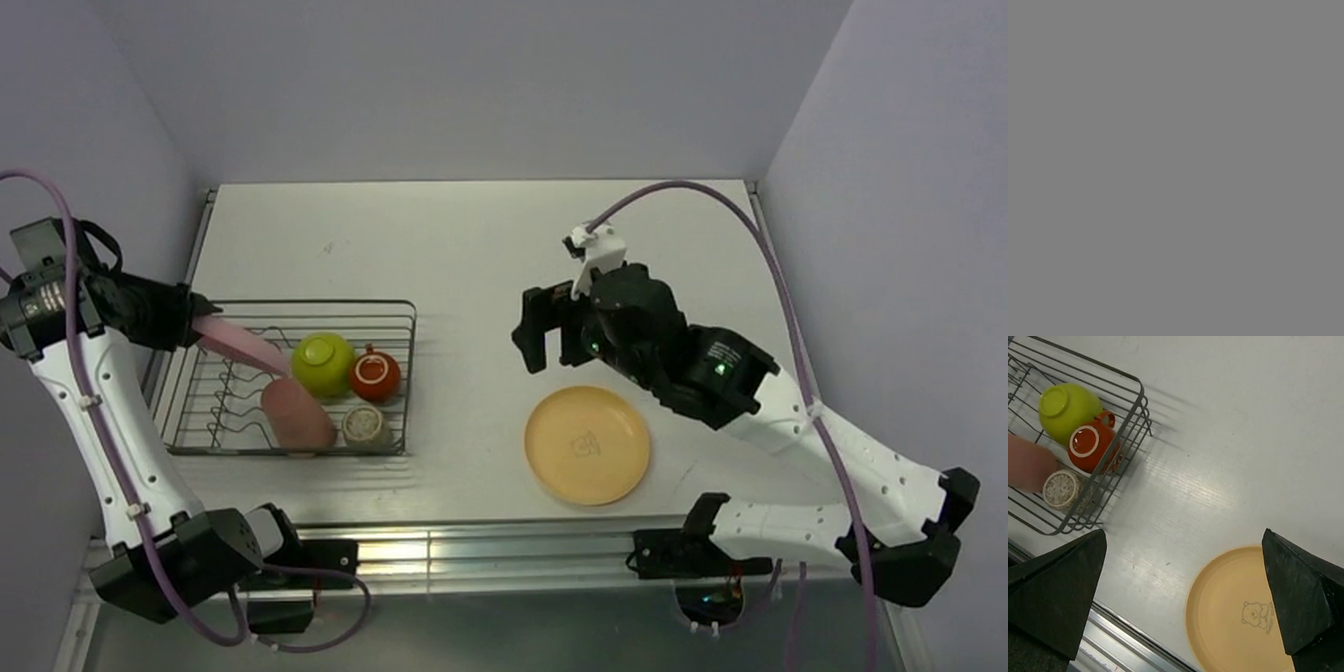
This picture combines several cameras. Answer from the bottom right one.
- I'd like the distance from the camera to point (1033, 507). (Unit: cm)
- 52.0 cm
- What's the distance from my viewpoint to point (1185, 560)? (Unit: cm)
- 43.0 cm
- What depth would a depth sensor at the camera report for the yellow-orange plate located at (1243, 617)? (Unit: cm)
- 39.2 cm
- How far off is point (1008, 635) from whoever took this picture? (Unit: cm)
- 7.6 cm
